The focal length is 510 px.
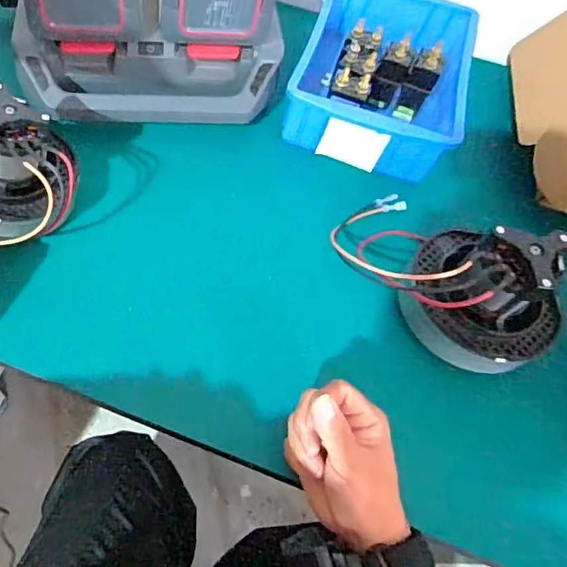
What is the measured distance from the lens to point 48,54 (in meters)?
0.483

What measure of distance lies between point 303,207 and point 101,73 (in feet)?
0.859

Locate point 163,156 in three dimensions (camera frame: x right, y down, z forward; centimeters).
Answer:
(-13.5, -14.0, 54.0)

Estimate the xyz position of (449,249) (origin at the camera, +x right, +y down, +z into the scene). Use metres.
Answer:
(0.139, -0.031, 0.493)

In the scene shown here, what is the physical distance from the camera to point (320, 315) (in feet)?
1.741

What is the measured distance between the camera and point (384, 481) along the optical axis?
0.375m

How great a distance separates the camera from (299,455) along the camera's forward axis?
0.378 meters

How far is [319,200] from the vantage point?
56.8 centimetres

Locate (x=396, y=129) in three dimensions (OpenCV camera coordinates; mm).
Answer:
(103, -152, 528)

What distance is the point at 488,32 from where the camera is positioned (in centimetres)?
136.6

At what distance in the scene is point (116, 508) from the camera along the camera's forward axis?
545mm

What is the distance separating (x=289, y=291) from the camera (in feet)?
1.792

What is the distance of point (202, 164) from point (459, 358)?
1.034ft

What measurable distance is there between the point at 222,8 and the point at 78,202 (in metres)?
0.235

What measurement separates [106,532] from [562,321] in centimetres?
47.9

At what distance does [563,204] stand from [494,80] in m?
0.210

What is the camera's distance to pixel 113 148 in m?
0.511

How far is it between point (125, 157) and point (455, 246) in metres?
0.332
